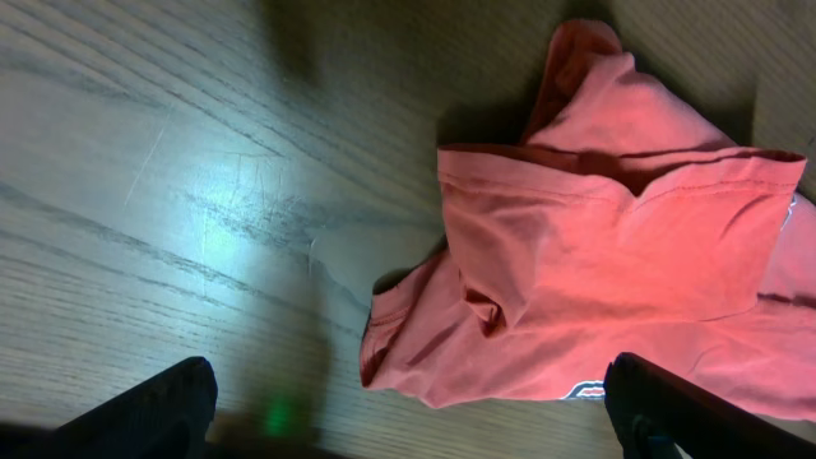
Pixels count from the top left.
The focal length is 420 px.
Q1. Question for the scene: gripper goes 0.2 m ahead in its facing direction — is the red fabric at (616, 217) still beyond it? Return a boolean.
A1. false

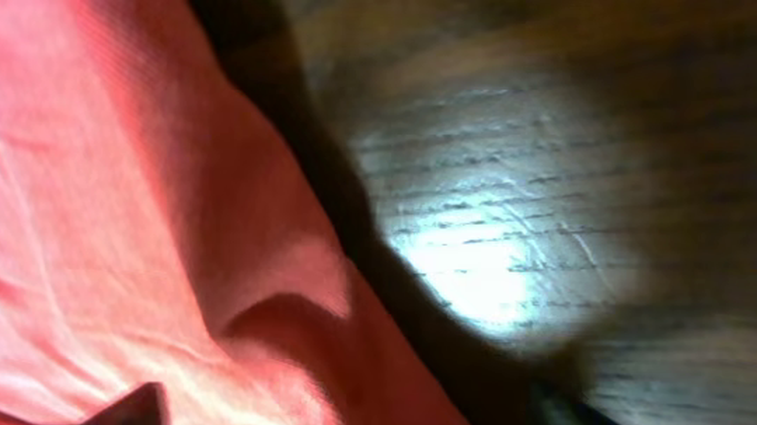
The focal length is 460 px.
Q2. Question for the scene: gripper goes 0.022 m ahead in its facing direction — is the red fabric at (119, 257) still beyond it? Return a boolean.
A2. true

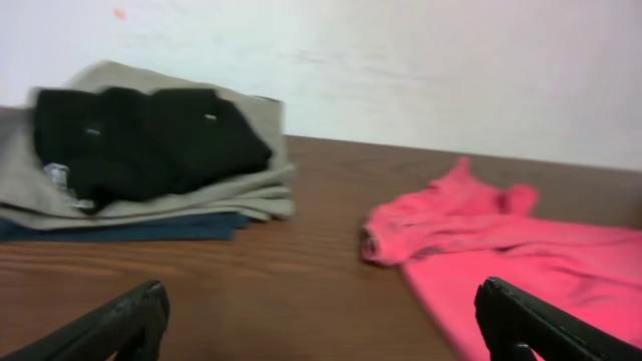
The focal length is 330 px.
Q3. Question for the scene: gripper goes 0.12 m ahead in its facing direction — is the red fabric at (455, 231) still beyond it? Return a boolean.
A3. true

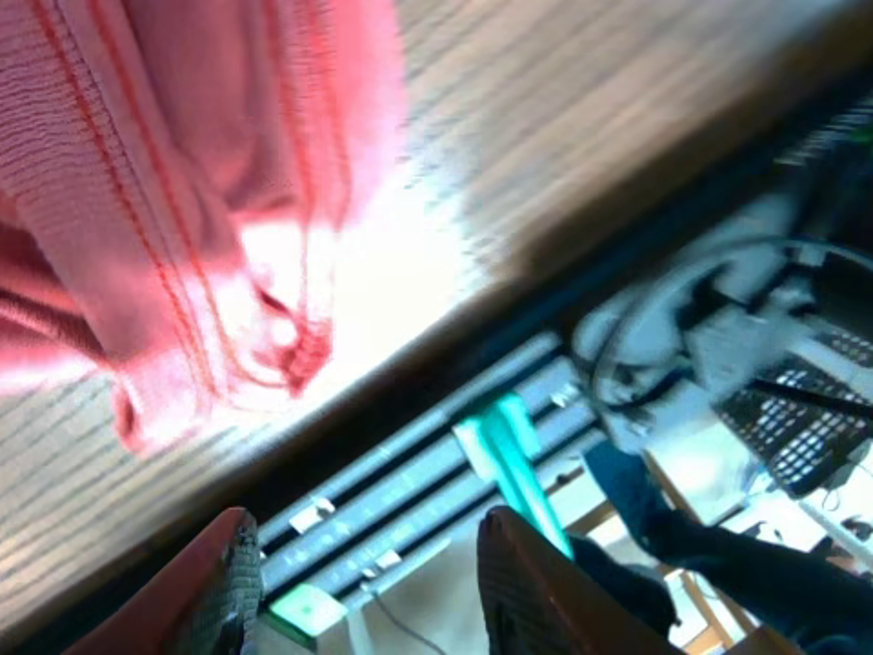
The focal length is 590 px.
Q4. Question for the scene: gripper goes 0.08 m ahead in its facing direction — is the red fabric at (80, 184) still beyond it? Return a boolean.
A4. false

